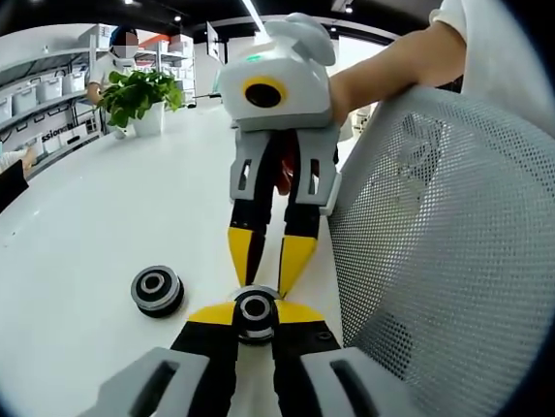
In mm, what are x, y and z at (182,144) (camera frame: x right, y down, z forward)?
(-256, -174, 497)

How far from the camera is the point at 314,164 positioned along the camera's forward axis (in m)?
0.145

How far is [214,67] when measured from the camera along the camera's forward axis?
14.391 feet

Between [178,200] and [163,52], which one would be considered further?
[163,52]

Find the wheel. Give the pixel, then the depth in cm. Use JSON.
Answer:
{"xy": [255, 311], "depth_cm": 12.1}

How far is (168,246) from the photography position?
7.29 inches

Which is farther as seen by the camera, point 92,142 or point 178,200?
point 92,142

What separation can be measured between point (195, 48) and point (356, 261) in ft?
21.075

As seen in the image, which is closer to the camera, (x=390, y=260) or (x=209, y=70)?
(x=390, y=260)

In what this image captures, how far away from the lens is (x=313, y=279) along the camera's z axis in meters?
0.164

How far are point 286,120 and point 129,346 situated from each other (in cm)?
20.5

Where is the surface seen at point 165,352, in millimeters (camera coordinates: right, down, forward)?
(-38, 51, 51)

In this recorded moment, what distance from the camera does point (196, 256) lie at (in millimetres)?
179

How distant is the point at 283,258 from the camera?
0.441 ft

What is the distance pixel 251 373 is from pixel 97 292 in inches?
6.13

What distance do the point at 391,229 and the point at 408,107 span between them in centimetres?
14.0

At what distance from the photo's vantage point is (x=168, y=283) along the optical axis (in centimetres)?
13.0

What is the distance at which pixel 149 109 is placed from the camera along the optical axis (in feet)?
1.925
